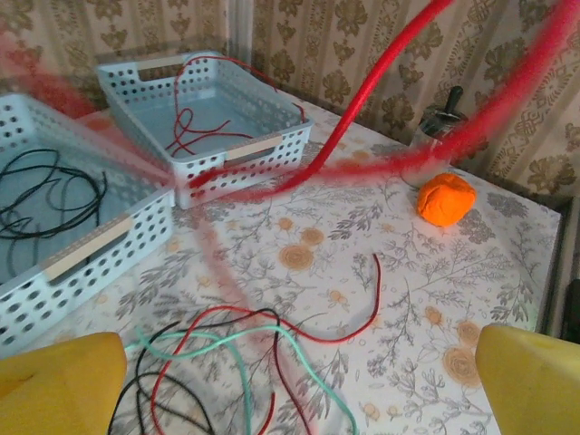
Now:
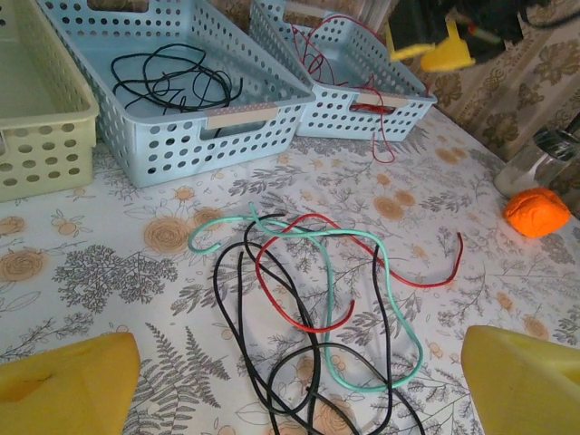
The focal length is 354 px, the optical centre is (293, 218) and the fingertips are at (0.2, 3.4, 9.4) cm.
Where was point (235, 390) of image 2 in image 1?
out of view
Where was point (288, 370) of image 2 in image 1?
out of view
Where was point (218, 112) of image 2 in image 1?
[57, 258]
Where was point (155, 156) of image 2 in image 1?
[4, 328]
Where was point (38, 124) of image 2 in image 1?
out of view
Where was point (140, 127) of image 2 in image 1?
out of view
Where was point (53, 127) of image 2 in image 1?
out of view
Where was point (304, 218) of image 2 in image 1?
[203, 316]
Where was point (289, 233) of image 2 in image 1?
[188, 341]
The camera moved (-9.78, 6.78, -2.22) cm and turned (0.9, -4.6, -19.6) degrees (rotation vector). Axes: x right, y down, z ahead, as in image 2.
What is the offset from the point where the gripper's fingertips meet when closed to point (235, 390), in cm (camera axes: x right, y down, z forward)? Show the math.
In image 1: out of view, so can't triangulate
Estimated depth ≈ 24.1 cm
Right of the camera = (x − centre x) × depth ÷ focal length = (235 − 293) × 24.1 ÷ 354 = -3.9 cm
Down from the camera = (y − centre y) × depth ÷ focal length = (390 − 218) × 24.1 ÷ 354 = 11.7 cm
Offset = (right, down, depth) − fingertips = (-3.9, 11.7, 24.1) − (0.2, 3.4, 9.4) = (-4.1, 8.3, 14.7) cm
Between the fingers? no
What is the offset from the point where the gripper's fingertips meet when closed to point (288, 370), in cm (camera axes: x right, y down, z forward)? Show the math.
In image 1: out of view, so can't triangulate
Estimated depth ≈ 26.2 cm
Right of the camera = (x − centre x) × depth ÷ focal length = (288 − 293) × 26.2 ÷ 354 = -0.4 cm
Down from the camera = (y − centre y) × depth ÷ focal length = (370 − 218) × 26.2 ÷ 354 = 11.2 cm
Offset = (right, down, depth) − fingertips = (-0.4, 11.2, 26.2) − (0.2, 3.4, 9.4) = (-0.6, 7.8, 16.8) cm
Between the fingers? no
